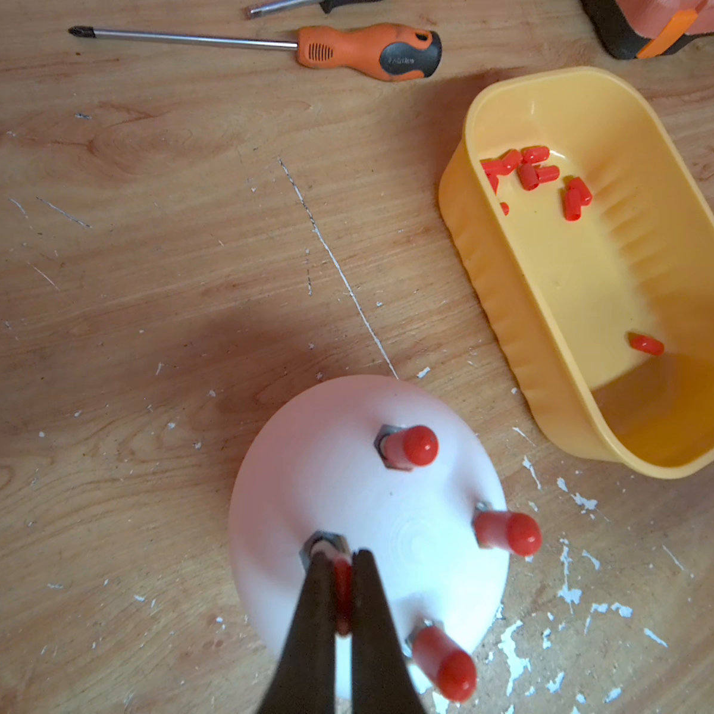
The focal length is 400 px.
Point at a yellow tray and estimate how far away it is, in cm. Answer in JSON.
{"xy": [637, 269], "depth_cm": 31.9}
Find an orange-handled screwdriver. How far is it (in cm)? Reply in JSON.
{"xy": [395, 53], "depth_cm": 29.4}
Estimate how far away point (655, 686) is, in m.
0.256
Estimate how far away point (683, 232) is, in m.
0.291
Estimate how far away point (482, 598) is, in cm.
13.3
